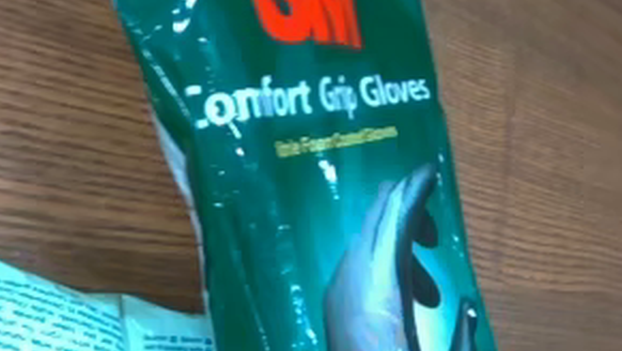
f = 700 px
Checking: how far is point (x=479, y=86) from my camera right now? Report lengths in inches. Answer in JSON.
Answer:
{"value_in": 11}
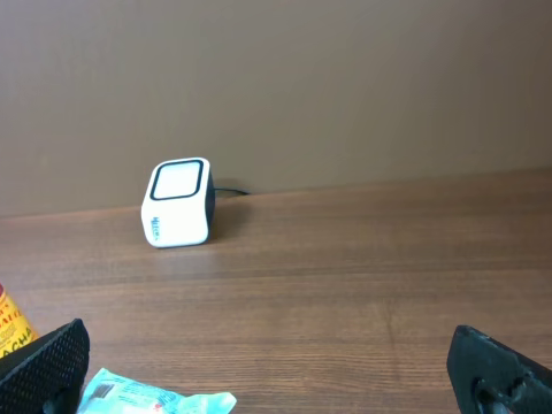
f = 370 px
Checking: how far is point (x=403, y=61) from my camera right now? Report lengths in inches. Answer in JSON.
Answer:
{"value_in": 21}
